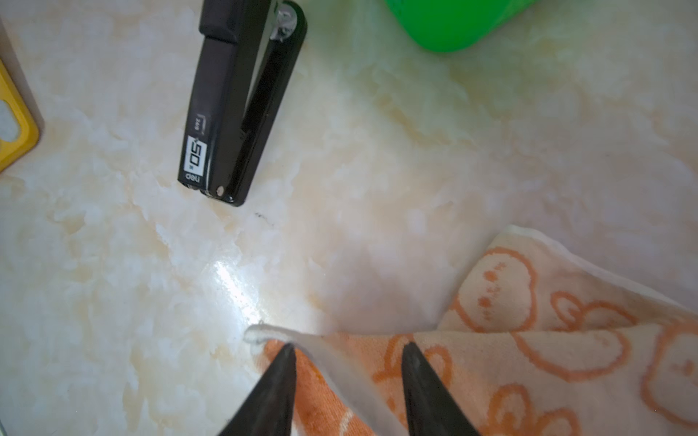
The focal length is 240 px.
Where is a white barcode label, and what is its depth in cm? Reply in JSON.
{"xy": [195, 156], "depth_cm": 14.5}
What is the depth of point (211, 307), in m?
0.171
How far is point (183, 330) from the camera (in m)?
0.171
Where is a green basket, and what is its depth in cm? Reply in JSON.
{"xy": [444, 24], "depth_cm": 14.9}
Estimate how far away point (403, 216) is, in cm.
16.7
